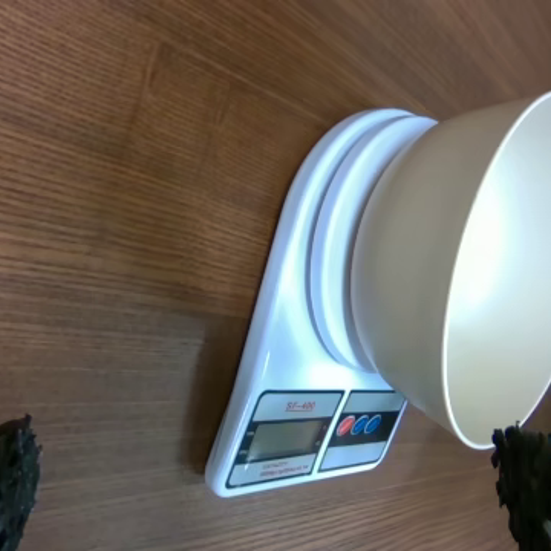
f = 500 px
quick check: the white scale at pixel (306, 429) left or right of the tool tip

right

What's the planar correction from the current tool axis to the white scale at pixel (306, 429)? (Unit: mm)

right: 16 / down: 124

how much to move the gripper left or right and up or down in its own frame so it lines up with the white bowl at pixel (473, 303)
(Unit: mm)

right: 121 / down: 78

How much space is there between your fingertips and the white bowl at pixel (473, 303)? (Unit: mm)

244

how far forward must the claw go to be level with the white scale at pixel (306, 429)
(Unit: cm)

13.9

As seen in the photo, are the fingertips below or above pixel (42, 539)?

above

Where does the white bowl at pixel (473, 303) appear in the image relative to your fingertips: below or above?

above

